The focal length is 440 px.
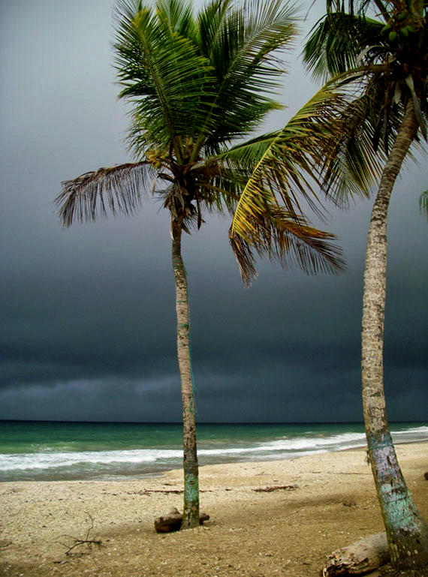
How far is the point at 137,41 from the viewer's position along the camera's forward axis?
6.07 meters

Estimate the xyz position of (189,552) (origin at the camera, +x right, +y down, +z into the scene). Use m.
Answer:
(-0.28, 3.02, 5.07)

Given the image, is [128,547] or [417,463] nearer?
[128,547]

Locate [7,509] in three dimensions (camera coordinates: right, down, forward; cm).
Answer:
(-418, 447, 895)

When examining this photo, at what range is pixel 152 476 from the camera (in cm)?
1563

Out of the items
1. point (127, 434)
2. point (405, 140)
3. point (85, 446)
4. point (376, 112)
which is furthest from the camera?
point (127, 434)

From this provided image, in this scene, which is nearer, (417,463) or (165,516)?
(165,516)

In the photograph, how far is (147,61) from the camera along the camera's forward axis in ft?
20.2

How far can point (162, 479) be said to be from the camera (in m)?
14.3

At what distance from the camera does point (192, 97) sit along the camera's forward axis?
6.65 meters

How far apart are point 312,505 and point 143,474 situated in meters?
9.84

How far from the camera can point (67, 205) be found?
8.01m

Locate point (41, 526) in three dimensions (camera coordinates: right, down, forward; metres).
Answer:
(-2.91, 4.02, 7.48)

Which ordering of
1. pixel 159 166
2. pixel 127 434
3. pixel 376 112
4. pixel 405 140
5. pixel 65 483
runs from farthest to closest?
pixel 127 434, pixel 65 483, pixel 159 166, pixel 376 112, pixel 405 140

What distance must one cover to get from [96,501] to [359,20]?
33.2 ft

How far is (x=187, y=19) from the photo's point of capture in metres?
7.05

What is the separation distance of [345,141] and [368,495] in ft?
20.4

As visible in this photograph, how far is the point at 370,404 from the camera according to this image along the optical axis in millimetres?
4117

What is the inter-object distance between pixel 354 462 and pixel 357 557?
14.1m

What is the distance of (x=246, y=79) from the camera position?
7.10 meters

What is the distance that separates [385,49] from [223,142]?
9.90 feet

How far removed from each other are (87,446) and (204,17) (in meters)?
30.5

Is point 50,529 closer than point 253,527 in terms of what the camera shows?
No
